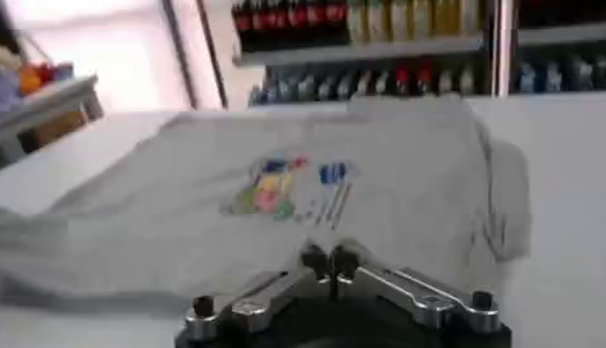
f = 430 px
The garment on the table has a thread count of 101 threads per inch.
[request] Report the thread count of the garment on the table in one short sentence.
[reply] The garment's thread count is 101 threads per inch.
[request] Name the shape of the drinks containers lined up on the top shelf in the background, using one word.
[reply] Cylindrical
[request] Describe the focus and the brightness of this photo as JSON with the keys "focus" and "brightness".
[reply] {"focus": "blurry", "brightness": "bright"}
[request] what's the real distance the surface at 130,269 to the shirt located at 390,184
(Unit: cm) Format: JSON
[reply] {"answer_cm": 29.9}
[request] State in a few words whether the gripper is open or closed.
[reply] Closed, or nearly so
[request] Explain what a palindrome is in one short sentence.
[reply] A palindrome is a word or phrase that reads the same forwards and backwards.
